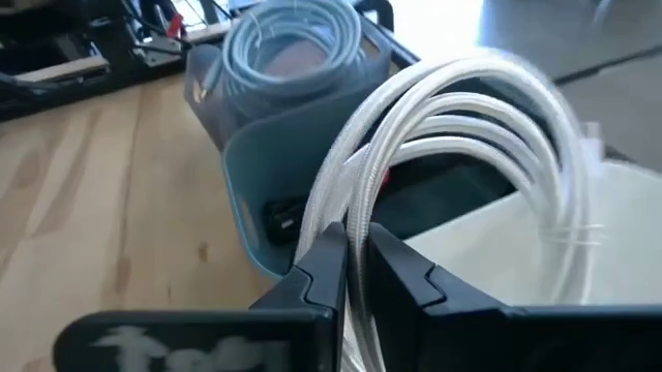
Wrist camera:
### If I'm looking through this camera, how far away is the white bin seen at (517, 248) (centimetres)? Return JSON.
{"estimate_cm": 16.8}

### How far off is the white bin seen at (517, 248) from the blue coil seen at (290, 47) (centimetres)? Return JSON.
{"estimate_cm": 30.3}

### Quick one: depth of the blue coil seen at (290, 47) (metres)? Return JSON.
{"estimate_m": 0.369}

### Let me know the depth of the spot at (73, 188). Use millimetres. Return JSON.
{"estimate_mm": 361}

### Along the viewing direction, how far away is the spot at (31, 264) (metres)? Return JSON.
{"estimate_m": 0.294}

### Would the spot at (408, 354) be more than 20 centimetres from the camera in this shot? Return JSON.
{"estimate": false}

